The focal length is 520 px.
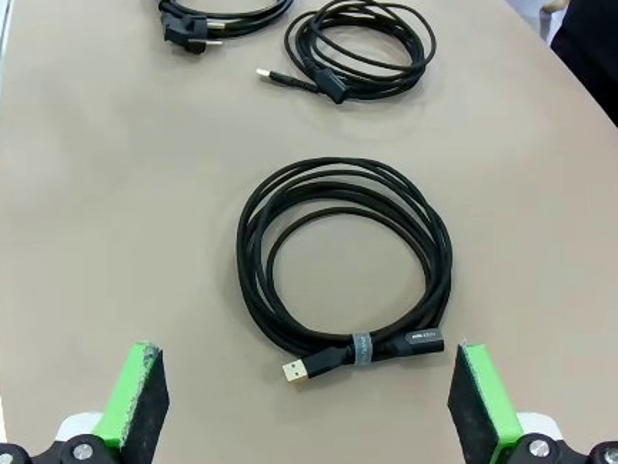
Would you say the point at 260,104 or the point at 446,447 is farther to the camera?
the point at 260,104

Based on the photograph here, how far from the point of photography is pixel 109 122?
412 mm

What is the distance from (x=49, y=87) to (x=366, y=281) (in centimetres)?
33.8

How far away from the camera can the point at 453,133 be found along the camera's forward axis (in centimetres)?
44.3

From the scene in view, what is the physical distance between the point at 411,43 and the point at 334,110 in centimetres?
12.6

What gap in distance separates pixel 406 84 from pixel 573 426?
31.8 centimetres

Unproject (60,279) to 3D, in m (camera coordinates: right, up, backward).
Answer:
(-0.172, -0.033, -0.330)

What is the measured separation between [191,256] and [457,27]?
1.305ft

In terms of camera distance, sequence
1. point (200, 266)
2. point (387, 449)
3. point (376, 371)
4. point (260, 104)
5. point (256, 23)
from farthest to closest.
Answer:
point (256, 23) > point (260, 104) > point (200, 266) > point (376, 371) > point (387, 449)

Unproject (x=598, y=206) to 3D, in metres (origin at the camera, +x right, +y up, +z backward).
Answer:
(0.262, 0.023, -0.418)

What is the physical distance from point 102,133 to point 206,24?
143mm

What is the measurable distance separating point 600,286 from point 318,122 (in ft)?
0.891

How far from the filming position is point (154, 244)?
0.353 meters

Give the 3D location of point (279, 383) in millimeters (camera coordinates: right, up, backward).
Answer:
(-18, -93, -310)

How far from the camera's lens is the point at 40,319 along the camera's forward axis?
313mm

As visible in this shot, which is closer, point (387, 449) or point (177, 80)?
point (387, 449)

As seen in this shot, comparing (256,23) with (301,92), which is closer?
(301,92)

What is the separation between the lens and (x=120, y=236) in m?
0.354

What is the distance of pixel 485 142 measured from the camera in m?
0.442

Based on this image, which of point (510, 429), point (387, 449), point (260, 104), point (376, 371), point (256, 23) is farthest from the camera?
point (256, 23)

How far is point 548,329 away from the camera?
1.143 ft

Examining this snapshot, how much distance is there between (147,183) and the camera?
0.381 meters

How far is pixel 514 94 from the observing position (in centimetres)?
48.4
